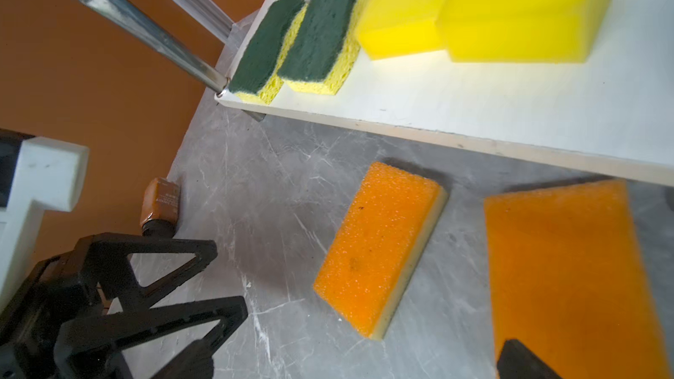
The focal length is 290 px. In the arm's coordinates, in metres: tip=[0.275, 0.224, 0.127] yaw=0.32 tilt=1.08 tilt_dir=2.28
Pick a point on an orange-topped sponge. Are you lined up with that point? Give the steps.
Orange-topped sponge: pixel (398, 204)
Going straight down, the gripper lands at: (463, 352)
Offset right in the picture ≈ -0.026 m
Offset up in the picture ≈ 0.095 m
Picture right, in the arm's axes = (cos(yaw), sin(yaw)) = (cos(0.32), sin(0.32)) = (0.949, 0.315)
Picture up, in the arm's axes = (-sin(yaw), cos(yaw)) = (-0.315, 0.949)
Move = offset right × picture right + offset up × picture up = -0.026 × (0.949, 0.315) + 0.095 × (-0.315, 0.949) = (-0.055, 0.082) m
New position = tip + move = (0.275, 0.224) + (-0.055, 0.082) = (0.220, 0.306) m
Length of the move = √((-0.055)² + 0.082²) = 0.099 m
Lined up (within 0.02 m)? 0.099 ≥ 0.02, so no
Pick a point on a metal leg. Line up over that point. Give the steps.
Metal leg: pixel (141, 26)
Going straight down, the gripper lands at: (463, 352)
Offset right in the picture ≈ -0.249 m
Offset up in the picture ≈ 0.304 m
Picture right, in the arm's axes = (cos(yaw), sin(yaw)) = (cos(0.32), sin(0.32)) = (0.949, 0.315)
Picture up, in the arm's axes = (-sin(yaw), cos(yaw)) = (-0.315, 0.949)
Move = offset right × picture right + offset up × picture up = -0.249 × (0.949, 0.315) + 0.304 × (-0.315, 0.949) = (-0.332, 0.210) m
New position = tip + move = (0.275, 0.224) + (-0.332, 0.210) = (-0.057, 0.434) m
Length of the move = √((-0.332)² + 0.210²) = 0.393 m
Lined up already (within 0.02 m)? 0.393 ≥ 0.02, so no
